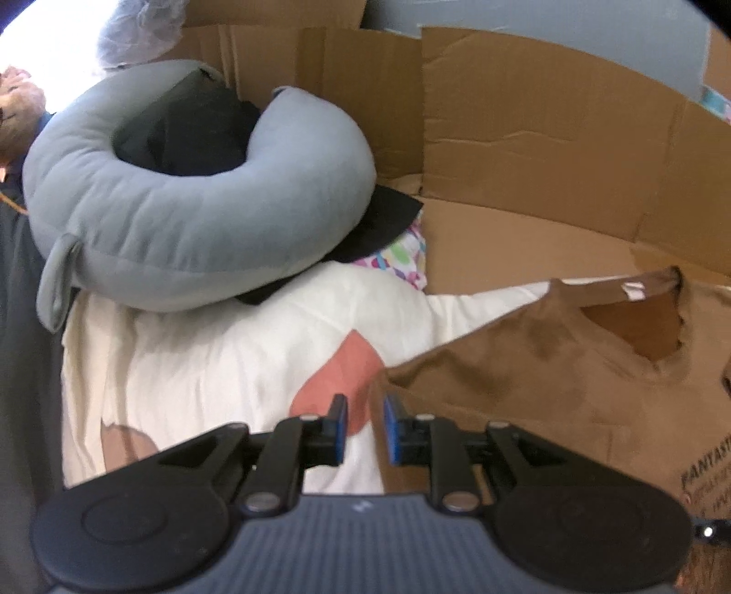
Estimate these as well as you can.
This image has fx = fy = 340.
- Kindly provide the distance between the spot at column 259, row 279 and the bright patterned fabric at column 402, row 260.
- 125 mm
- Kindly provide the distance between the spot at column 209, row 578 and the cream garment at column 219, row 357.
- 167 mm
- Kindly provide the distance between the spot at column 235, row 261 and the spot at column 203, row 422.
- 96 mm
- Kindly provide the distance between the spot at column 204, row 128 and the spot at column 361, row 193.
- 132 mm
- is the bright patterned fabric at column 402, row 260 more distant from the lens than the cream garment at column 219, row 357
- Yes
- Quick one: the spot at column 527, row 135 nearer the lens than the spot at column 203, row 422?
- No
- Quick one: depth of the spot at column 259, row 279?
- 194 mm
